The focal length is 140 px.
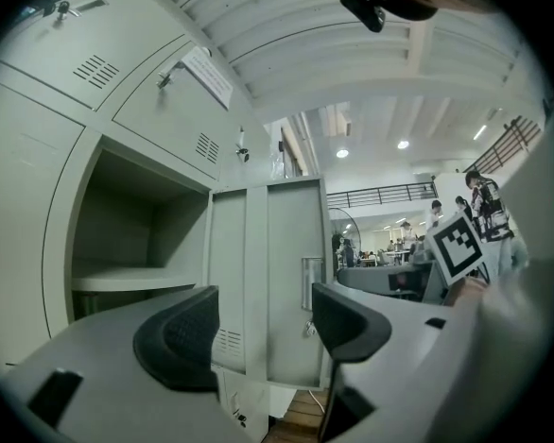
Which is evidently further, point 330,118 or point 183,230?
point 330,118

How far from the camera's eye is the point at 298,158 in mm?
5393

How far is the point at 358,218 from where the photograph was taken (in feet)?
18.64

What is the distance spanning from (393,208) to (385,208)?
0.36 m

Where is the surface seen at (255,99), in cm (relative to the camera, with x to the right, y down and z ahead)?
(-22.1, -139.1, 132.0)

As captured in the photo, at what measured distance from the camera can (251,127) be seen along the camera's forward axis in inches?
21.11

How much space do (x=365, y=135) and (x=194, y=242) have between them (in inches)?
233.98

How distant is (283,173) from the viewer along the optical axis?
2.41 metres

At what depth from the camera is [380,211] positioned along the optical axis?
212.32 inches

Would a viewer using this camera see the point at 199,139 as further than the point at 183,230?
No

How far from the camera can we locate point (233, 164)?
1.323ft

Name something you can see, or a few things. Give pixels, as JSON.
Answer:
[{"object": "shelf", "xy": [131, 281]}]

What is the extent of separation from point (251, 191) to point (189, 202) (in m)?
0.21

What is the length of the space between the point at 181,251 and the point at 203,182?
0.689 feet

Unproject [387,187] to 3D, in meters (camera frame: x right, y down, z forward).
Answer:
(4.866, -1.479, 5.425)

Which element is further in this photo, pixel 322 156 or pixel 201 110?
pixel 322 156

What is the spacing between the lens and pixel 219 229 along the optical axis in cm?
30.5

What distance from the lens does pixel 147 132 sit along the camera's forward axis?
16.7cm
